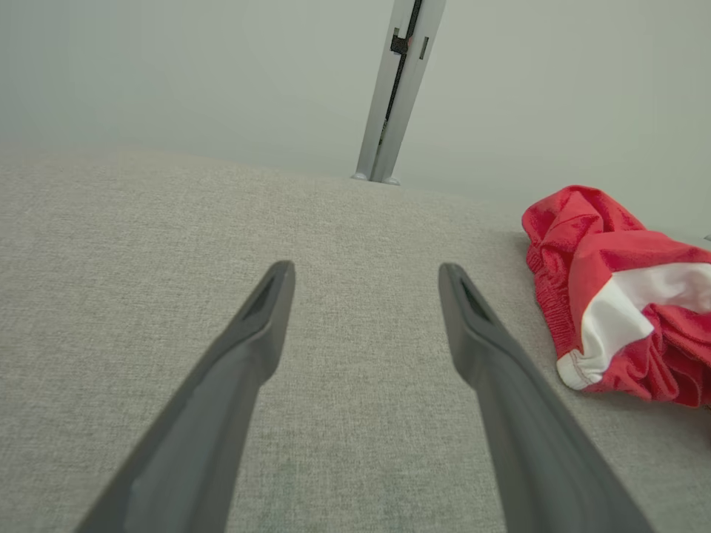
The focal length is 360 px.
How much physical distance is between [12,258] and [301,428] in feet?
0.70

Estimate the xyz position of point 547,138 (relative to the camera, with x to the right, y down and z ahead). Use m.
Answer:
(0.392, -0.263, 0.726)

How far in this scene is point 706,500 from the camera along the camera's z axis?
0.643 feet

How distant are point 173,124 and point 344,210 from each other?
18.40 inches

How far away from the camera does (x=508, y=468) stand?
63 mm

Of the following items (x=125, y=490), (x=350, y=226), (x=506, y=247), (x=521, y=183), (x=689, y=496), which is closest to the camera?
(x=125, y=490)

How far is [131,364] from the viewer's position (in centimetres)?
18.4

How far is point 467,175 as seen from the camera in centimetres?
76.2

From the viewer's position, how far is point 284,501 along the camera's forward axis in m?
0.16

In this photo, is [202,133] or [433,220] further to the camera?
[202,133]

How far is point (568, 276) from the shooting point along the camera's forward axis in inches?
9.71

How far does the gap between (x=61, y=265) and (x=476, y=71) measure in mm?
669

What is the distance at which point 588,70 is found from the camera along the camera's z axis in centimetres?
64.6

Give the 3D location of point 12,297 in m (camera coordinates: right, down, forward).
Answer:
(-0.195, 0.018, 0.198)

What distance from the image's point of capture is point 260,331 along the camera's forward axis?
8.0 cm

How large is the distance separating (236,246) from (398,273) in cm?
12.4

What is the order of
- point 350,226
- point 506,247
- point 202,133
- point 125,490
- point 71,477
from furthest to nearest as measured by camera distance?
point 202,133 → point 506,247 → point 350,226 → point 71,477 → point 125,490

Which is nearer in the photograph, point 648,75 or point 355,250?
point 355,250

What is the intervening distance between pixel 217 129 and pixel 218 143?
0.99 inches

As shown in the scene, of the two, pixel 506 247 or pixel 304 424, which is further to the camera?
pixel 506 247

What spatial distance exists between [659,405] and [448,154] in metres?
0.58

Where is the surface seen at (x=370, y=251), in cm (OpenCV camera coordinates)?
(1.2, -1.3, 29.6)

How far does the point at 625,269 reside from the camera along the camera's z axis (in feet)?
0.76
